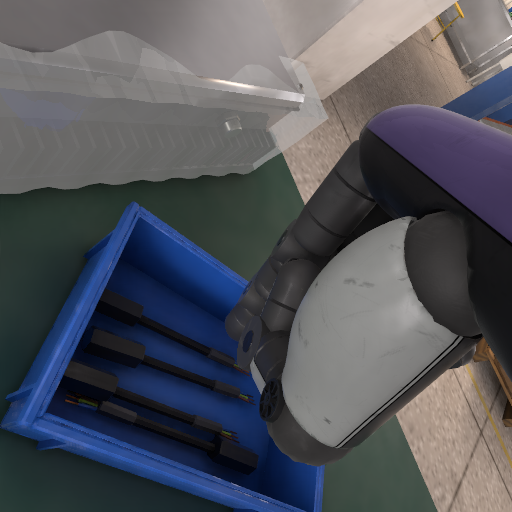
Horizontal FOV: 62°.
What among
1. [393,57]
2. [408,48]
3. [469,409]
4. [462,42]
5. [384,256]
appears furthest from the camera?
[462,42]

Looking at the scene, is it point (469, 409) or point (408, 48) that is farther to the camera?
point (408, 48)

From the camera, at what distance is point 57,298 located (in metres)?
0.33

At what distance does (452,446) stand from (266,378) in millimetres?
2529

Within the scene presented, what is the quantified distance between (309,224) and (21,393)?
0.668ft

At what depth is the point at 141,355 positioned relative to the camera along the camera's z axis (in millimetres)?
337

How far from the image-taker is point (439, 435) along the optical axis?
221.9cm

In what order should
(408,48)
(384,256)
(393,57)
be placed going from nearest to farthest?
(384,256) → (393,57) → (408,48)

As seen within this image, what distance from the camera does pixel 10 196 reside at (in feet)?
1.09

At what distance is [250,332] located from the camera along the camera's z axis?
0.23 metres

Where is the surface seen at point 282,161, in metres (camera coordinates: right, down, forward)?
(0.040, -0.141, 0.635)

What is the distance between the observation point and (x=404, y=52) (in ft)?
15.46

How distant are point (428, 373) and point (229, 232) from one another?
0.38m

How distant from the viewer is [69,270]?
0.34 m

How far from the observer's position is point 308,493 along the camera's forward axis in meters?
0.36

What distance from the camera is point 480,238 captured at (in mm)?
109

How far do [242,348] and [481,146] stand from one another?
0.15 m

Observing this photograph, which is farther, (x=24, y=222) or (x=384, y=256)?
(x=24, y=222)

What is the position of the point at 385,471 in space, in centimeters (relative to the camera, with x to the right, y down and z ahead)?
(16.6, 27.6, 54.4)

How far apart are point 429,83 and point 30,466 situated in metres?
5.70

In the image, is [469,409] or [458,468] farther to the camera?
[469,409]

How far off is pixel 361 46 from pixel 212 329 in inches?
85.91

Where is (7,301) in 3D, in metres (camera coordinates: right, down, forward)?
(-0.178, 0.033, 0.304)
